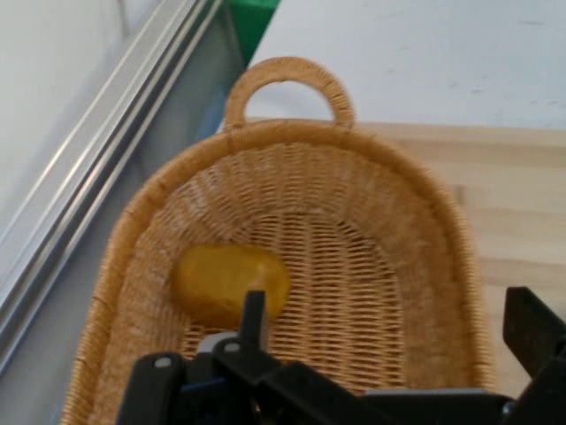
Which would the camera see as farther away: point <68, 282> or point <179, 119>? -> point <179, 119>
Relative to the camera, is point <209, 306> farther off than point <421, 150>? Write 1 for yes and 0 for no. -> 0
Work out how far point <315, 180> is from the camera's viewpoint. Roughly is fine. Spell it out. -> four hundred sixty-six millimetres
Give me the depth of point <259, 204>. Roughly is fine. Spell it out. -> four hundred seventy-four millimetres
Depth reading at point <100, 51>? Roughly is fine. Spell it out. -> six hundred fifty-three millimetres
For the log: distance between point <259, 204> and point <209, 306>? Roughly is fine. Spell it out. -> one hundred twenty millimetres
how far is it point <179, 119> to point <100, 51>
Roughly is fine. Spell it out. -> two hundred five millimetres
